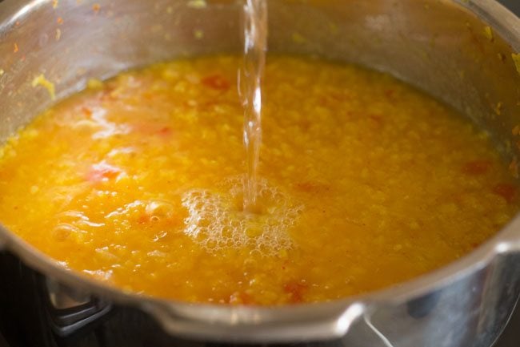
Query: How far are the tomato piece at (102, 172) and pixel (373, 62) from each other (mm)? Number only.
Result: 141
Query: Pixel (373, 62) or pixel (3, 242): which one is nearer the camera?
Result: pixel (3, 242)
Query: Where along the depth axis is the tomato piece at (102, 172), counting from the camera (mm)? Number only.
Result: 489
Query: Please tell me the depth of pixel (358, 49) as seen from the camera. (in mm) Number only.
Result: 547
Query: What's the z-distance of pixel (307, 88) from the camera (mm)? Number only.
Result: 536
